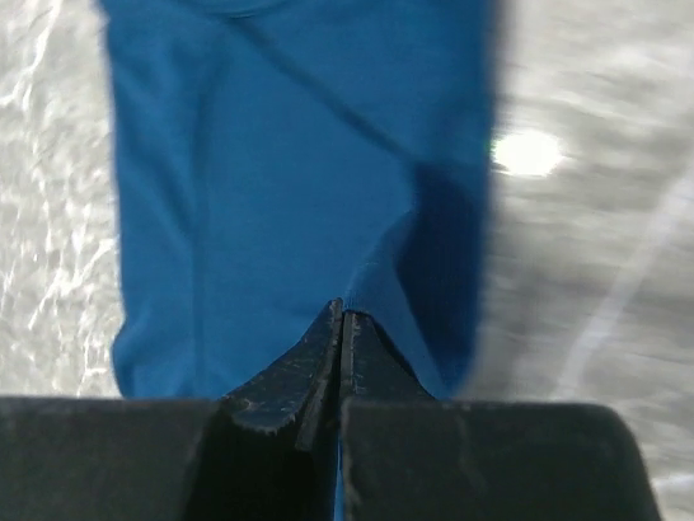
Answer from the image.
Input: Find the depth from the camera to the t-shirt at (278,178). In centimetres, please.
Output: 23.6 cm
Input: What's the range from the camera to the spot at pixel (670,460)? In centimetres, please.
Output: 17.0 cm
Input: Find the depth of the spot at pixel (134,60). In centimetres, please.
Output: 27.7 cm
